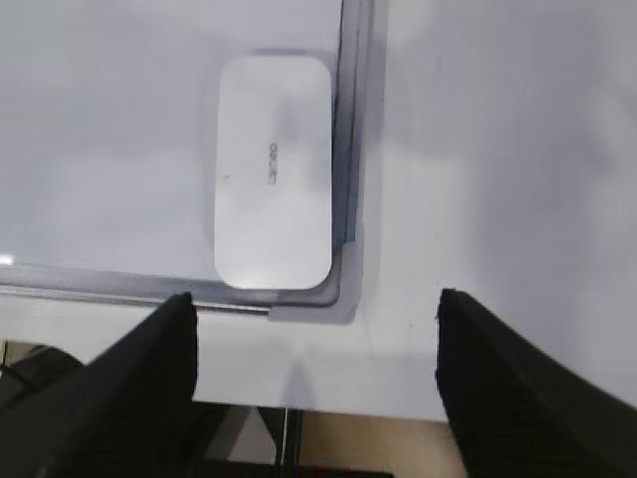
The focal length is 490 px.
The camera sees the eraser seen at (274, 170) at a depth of 0.257 m.
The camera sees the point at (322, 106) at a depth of 0.267 m.
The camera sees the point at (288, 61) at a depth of 0.277 m.
